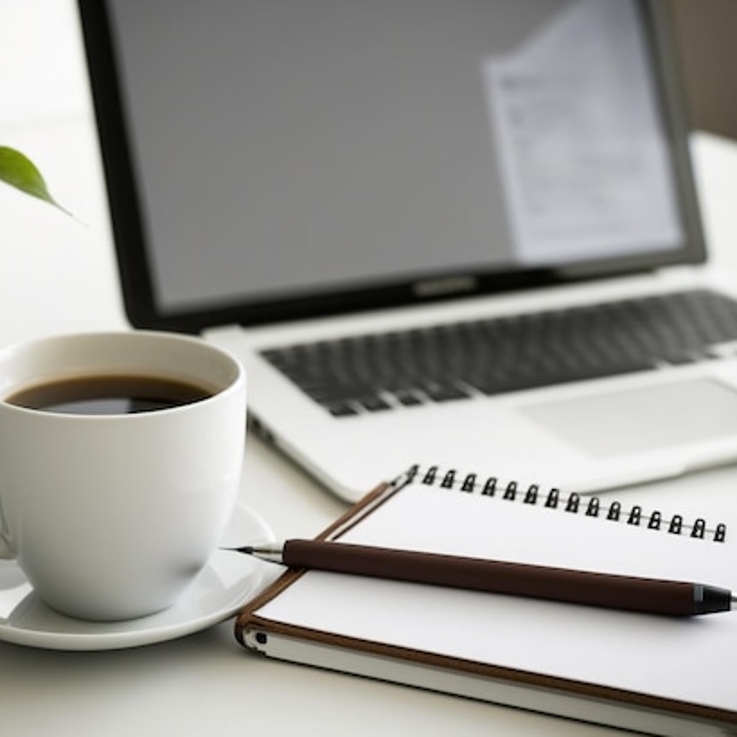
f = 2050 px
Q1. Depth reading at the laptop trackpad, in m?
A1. Around 0.801 m

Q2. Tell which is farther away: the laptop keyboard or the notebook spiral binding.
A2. The laptop keyboard

